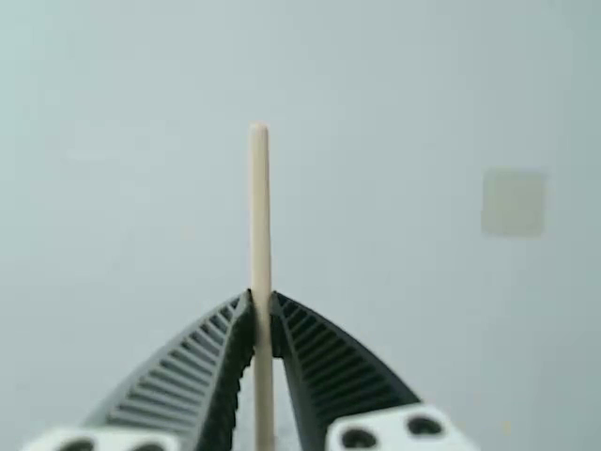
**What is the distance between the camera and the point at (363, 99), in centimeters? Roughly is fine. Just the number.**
36

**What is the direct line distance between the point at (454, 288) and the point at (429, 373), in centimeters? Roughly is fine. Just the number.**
8

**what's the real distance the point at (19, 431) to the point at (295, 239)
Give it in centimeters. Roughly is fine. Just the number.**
28

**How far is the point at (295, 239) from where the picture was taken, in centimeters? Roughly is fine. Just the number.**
36

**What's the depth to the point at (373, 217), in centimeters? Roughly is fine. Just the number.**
36

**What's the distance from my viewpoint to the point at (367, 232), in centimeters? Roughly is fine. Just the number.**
36

